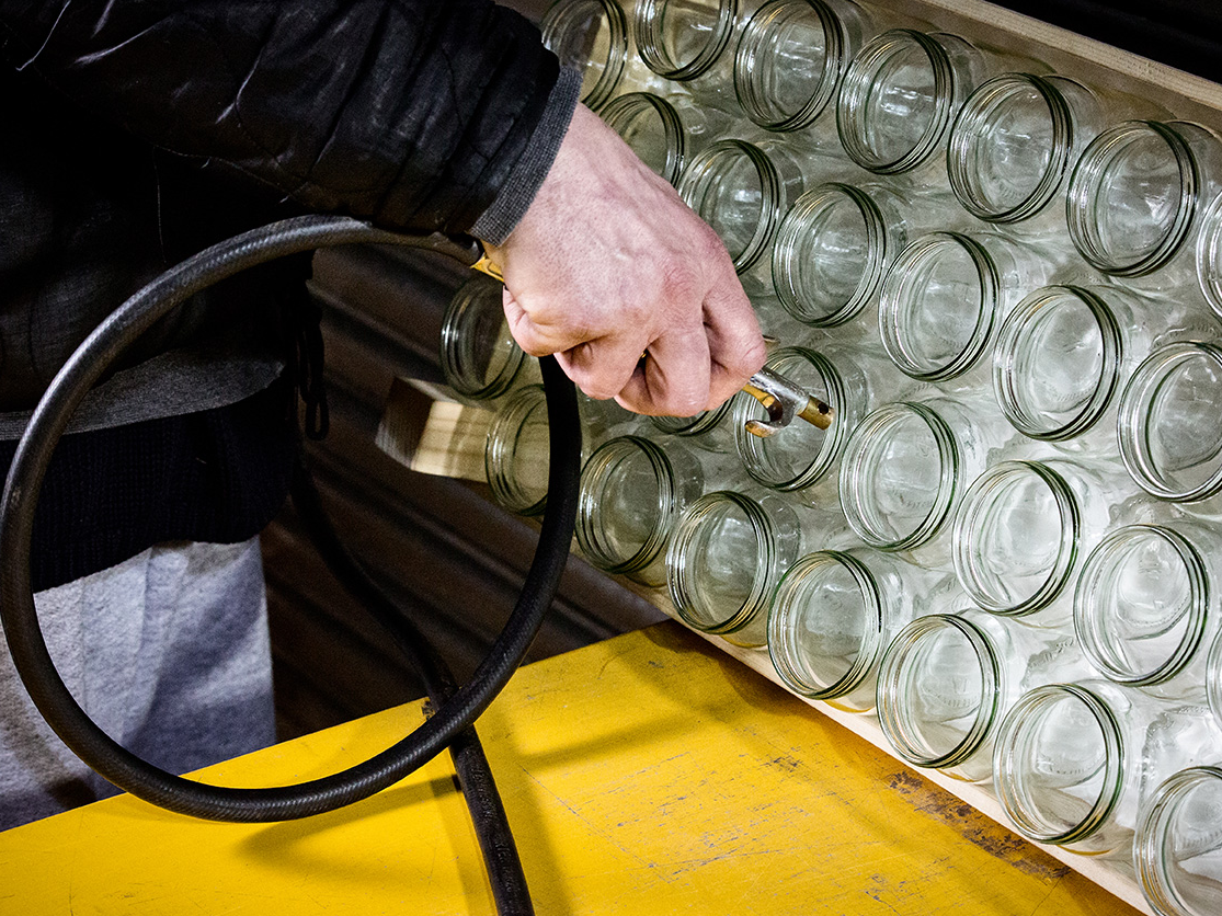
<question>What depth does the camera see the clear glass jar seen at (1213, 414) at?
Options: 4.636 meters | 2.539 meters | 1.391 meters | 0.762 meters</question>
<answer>0.762 meters</answer>
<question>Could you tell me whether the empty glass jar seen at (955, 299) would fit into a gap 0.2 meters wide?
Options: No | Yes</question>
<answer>Yes</answer>
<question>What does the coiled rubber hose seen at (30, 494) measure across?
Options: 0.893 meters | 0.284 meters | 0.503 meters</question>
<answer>0.284 meters</answer>
